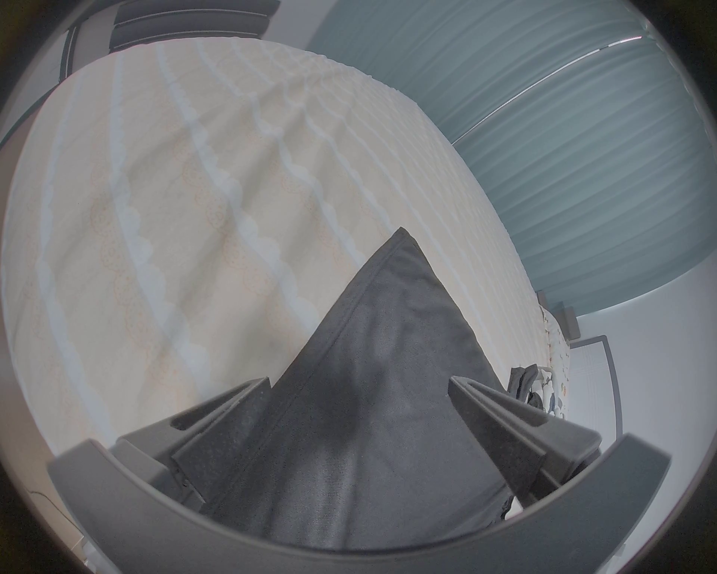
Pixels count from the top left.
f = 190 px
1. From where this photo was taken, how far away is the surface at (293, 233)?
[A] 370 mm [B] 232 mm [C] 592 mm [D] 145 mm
[D]
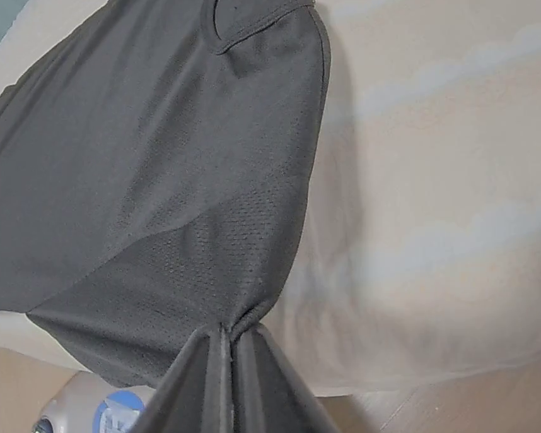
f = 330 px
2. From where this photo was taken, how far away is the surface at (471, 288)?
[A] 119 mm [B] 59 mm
[A]
